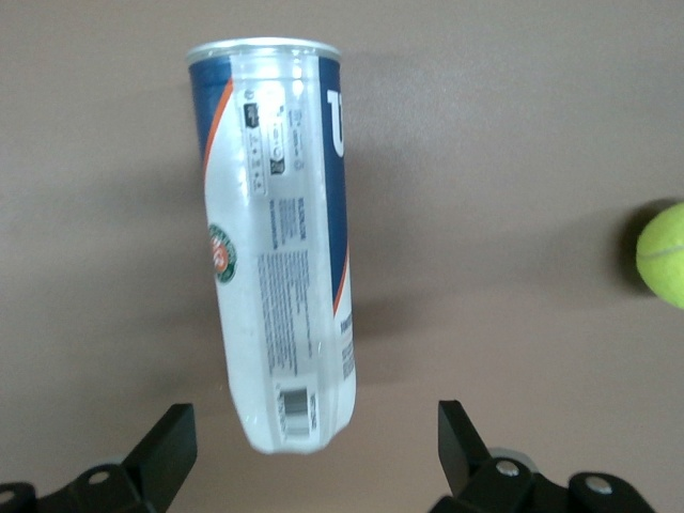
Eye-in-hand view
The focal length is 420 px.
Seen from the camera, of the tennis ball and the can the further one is the tennis ball.
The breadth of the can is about 0.07 m.
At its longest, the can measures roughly 0.21 m.
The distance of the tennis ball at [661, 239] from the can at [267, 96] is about 0.23 m.
